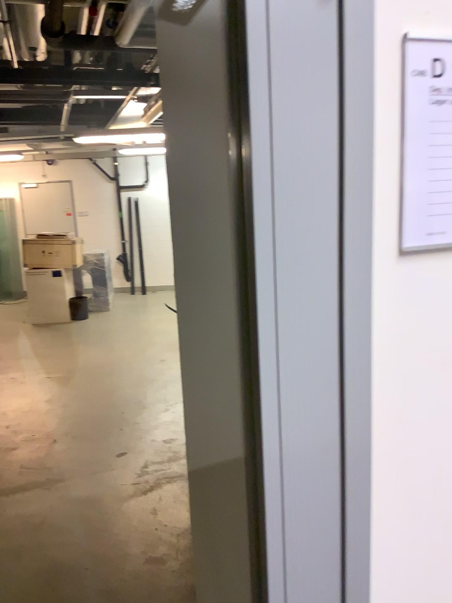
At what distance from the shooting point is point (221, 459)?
1.07 meters

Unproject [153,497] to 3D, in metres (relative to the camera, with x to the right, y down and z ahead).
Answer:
(-0.45, 1.26, 3.12)

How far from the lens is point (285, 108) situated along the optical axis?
18.4 inches

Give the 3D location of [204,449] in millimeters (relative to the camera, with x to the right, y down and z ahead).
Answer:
(-49, 375, 1214)

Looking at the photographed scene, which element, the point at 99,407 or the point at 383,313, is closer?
the point at 383,313

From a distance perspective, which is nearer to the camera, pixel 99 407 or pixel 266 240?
pixel 266 240

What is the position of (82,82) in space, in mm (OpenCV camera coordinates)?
(-685, -1020, 2408)

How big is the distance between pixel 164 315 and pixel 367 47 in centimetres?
233

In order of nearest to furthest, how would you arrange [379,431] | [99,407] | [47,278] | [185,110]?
[379,431] < [47,278] < [185,110] < [99,407]

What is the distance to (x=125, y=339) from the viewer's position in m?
2.68

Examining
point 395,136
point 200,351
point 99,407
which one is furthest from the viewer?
point 99,407

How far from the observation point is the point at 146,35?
2.55 meters

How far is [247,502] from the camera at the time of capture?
0.71m

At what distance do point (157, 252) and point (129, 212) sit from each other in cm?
26

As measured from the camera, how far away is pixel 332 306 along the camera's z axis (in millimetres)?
520

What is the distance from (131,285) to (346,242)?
223 cm

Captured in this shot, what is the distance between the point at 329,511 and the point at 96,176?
7.40 feet

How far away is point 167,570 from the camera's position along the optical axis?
260 centimetres

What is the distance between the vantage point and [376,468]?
0.59 metres

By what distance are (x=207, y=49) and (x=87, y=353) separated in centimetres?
200

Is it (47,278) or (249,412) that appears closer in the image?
(249,412)

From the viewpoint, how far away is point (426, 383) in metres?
0.59

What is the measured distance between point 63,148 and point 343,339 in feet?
7.36
